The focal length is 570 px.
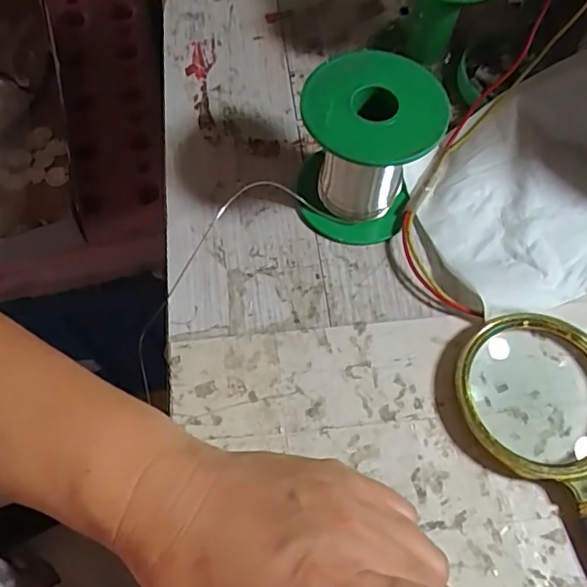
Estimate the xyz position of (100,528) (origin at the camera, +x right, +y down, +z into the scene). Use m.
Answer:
(-0.067, 0.082, 0.198)

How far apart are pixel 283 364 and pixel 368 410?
0.046 metres

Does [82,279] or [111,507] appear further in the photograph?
[82,279]

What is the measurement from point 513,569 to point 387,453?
0.224 ft

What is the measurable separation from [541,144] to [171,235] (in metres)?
0.212

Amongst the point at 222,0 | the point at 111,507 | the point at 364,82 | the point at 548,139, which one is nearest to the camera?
the point at 111,507

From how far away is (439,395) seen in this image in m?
0.267

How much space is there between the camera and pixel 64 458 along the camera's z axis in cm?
20.0

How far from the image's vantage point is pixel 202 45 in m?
0.371

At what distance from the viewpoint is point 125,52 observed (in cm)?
70.1

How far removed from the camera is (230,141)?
0.336m

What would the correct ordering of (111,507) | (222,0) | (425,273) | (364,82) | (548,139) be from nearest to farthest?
(111,507)
(364,82)
(425,273)
(548,139)
(222,0)

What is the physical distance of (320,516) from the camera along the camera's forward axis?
0.195m

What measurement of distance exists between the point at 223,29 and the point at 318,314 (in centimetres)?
21.4

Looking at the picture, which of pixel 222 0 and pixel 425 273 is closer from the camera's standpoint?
pixel 425 273

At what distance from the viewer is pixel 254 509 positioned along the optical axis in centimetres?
19.7

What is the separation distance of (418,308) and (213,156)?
0.482ft

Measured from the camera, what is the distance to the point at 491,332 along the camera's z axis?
0.274 m

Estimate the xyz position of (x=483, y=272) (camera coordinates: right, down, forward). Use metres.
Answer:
(0.095, -0.011, 0.285)

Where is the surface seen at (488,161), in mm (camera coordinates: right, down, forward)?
(107, -73, 312)

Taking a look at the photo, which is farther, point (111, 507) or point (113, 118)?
point (113, 118)

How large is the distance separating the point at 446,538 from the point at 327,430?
0.221 ft

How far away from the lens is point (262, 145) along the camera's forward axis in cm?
33.2
